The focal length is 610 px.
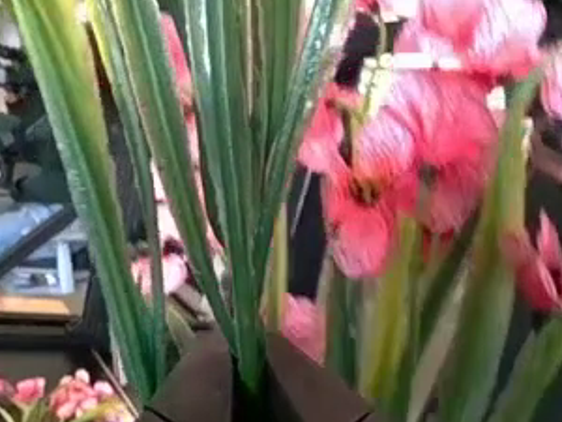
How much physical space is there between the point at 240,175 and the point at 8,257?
0.700 m

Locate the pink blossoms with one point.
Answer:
(407, 141)

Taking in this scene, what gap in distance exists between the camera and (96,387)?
58.9cm

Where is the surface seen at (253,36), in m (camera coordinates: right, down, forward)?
(-0.004, -0.025, 0.091)

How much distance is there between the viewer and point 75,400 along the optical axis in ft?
1.856

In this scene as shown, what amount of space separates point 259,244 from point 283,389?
22 millimetres

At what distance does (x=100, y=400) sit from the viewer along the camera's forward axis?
0.574 m

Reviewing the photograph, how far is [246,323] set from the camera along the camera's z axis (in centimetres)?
9.3

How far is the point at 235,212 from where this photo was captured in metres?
0.090

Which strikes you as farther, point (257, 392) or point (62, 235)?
point (62, 235)

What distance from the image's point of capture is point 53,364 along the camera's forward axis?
70.3cm

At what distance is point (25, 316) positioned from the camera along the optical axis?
79.0 cm

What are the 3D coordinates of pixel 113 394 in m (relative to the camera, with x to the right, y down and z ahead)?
(-0.169, 0.186, 0.585)

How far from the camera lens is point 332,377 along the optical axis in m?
0.085

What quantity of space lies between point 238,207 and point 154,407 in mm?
32

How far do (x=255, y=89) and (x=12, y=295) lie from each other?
33.99 inches
